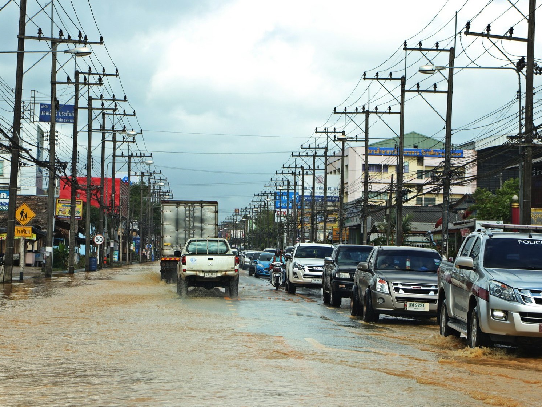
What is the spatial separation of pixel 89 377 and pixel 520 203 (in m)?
18.7

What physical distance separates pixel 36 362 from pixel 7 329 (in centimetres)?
483

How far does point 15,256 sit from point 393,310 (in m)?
46.9

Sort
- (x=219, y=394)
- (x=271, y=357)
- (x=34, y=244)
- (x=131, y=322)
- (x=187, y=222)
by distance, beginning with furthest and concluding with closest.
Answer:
(x=34, y=244) → (x=187, y=222) → (x=131, y=322) → (x=271, y=357) → (x=219, y=394)

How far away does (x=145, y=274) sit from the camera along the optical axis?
52.1 m

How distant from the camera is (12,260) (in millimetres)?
32591

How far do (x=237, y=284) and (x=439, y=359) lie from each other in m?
15.0

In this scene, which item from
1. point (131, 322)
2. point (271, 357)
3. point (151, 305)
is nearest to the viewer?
point (271, 357)

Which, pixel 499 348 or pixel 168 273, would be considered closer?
pixel 499 348

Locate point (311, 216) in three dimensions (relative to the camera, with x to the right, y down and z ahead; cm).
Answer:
(400, 127, 7863)

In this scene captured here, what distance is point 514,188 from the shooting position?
51910mm

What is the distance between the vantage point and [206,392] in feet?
26.7

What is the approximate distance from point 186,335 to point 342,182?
44.5 metres

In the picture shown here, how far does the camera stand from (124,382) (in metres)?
8.73

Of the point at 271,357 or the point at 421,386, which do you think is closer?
the point at 421,386

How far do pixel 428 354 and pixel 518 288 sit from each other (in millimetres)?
1699

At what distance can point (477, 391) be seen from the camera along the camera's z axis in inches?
338

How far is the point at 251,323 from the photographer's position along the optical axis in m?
16.5

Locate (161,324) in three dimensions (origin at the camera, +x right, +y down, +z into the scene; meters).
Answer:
(-2.16, 2.41, 15.87)

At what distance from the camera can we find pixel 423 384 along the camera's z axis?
29.5 feet

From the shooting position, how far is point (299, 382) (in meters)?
8.88

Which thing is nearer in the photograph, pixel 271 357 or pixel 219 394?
pixel 219 394

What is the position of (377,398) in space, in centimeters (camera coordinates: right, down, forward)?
(107, 195, 802)
